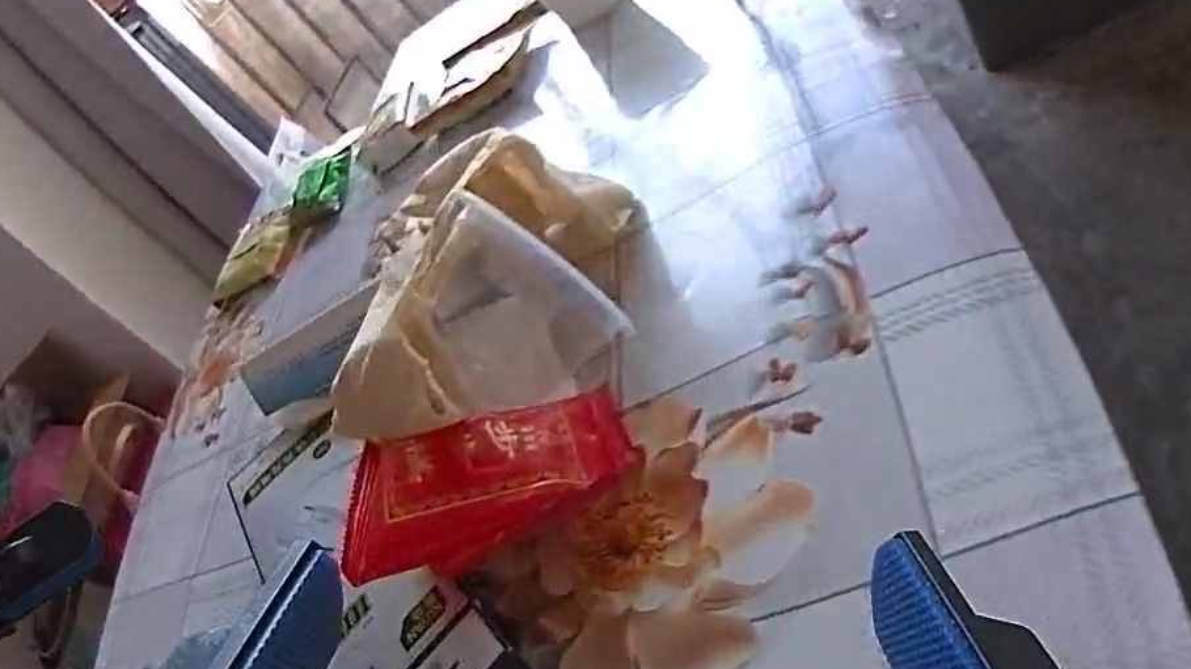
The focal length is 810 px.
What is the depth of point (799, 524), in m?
0.23
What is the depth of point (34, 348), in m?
1.25
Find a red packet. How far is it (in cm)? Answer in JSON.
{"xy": [490, 478], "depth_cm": 25.6}
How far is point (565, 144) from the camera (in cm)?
45.3
